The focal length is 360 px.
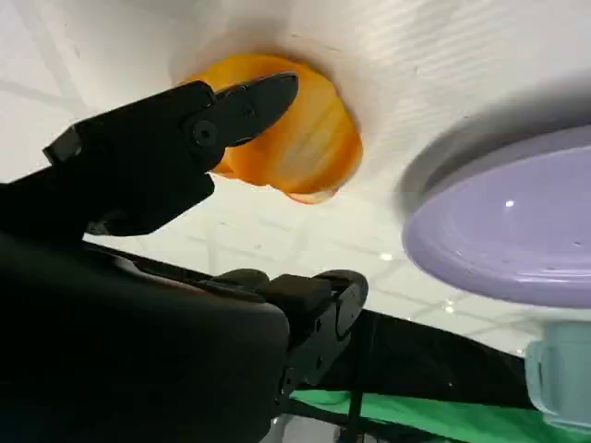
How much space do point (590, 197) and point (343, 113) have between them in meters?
0.15

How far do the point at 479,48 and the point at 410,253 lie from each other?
0.446 ft

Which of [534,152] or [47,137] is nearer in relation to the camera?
[534,152]

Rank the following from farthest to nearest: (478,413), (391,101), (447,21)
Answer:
(478,413), (391,101), (447,21)

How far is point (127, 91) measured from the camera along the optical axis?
0.672 feet

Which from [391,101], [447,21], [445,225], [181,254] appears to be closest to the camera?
[447,21]

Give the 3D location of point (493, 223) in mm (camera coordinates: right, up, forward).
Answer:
(130, 0, 236)

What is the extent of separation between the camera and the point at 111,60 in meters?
0.19

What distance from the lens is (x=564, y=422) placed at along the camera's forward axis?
33.0 cm

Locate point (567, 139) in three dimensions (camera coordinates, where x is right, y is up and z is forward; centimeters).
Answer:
(10.5, 3.3, 13.8)

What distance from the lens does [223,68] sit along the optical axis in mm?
163

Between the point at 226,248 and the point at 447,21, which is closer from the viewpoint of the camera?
the point at 447,21

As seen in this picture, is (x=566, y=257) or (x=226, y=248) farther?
(x=226, y=248)

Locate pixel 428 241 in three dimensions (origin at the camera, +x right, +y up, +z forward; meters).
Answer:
(0.092, -0.012, 0.249)

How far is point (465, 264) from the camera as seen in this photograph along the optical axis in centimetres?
27.4

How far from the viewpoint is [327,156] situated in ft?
0.57

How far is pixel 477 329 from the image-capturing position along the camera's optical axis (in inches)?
17.81

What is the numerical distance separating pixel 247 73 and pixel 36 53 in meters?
0.13

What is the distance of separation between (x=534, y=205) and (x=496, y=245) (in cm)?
5.1

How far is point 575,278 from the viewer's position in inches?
10.30

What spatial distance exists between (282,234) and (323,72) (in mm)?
189

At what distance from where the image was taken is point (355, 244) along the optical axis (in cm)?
31.7

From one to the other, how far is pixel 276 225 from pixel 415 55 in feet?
0.65
